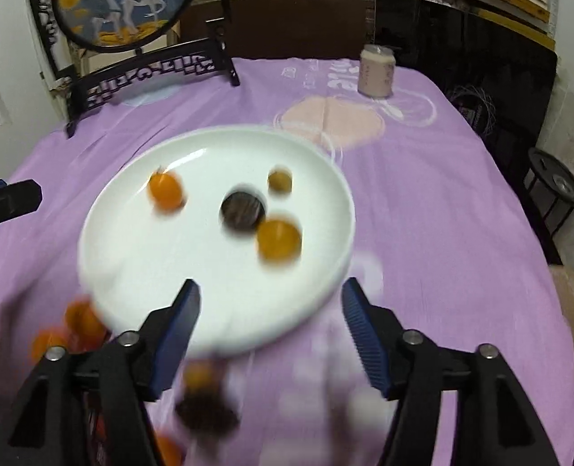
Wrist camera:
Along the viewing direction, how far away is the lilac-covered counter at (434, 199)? about 27.0 cm
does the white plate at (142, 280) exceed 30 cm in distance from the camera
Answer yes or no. no
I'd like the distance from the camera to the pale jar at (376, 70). about 39.8 cm
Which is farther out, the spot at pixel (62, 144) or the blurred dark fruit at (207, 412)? the spot at pixel (62, 144)
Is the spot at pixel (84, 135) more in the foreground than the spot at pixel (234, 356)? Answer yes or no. no
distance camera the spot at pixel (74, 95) about 40.5 cm
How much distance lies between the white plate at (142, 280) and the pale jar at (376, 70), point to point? about 46.2 cm
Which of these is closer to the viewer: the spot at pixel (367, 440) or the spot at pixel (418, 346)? the spot at pixel (418, 346)
